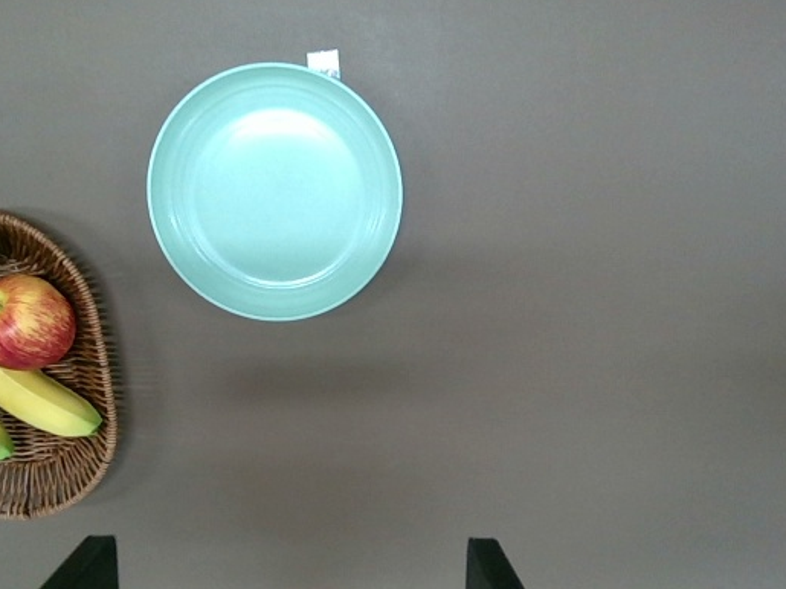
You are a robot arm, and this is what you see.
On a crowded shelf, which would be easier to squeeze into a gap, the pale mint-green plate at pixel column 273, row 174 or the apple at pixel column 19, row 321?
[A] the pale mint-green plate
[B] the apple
B
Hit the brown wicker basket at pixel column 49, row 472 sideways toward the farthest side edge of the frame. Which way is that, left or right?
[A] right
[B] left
A
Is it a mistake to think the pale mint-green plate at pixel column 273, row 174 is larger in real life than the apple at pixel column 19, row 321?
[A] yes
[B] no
B
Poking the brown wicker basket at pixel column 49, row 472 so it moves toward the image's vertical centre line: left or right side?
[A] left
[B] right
A
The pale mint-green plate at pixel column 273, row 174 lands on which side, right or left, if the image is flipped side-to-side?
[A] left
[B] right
B
